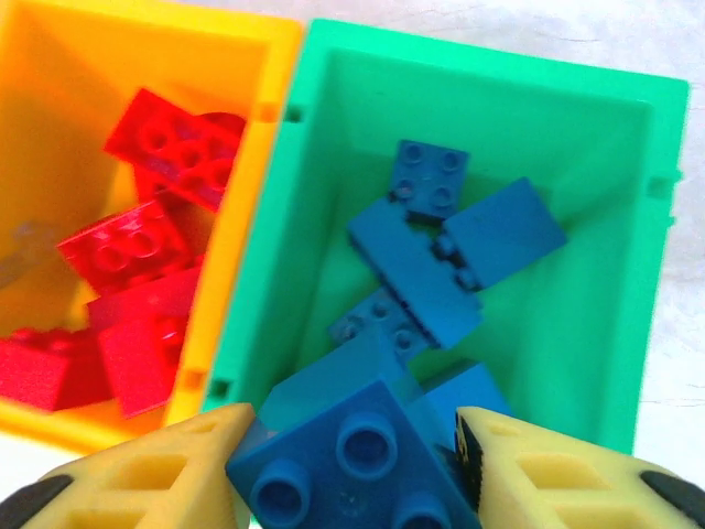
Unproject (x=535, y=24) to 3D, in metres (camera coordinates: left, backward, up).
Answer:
(-0.095, -0.216, 0.122)

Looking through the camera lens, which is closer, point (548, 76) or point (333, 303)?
point (548, 76)

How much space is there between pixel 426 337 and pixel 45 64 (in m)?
0.19

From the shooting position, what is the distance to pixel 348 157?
0.21 m

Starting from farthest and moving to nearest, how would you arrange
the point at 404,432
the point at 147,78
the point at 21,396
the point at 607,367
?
the point at 147,78 → the point at 21,396 → the point at 607,367 → the point at 404,432

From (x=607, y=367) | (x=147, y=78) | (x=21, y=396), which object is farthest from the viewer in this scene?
(x=147, y=78)

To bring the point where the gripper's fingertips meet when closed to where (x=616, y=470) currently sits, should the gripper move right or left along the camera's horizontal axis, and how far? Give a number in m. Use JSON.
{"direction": "right", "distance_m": 0.038}

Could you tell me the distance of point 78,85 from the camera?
18.4 cm

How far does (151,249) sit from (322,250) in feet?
0.25

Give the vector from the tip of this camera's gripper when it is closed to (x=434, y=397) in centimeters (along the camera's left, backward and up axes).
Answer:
(-3.2, -7.2, -1.5)

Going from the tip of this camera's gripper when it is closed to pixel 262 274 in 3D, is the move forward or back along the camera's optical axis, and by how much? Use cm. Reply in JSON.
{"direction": "forward", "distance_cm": 4.0}

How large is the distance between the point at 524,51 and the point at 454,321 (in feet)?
0.48

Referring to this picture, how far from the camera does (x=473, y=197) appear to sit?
0.655 feet

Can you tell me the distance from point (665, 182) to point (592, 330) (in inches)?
1.90

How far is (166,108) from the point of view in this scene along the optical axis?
0.18 metres

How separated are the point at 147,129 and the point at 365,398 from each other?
160mm

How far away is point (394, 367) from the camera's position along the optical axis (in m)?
0.09

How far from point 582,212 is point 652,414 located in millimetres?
100

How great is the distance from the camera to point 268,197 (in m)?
0.14

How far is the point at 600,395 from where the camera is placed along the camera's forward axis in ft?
0.40

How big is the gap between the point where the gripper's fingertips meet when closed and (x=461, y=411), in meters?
0.02

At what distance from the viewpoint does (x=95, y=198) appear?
0.21 metres

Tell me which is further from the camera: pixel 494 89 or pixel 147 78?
pixel 147 78

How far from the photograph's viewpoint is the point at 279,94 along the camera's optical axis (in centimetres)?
14.3

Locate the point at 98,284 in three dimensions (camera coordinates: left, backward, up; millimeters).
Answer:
(111, -193, -8)

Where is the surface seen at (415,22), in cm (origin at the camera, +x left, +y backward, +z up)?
(-3.6, -22.4, 12.7)

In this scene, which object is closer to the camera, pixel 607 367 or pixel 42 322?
pixel 607 367
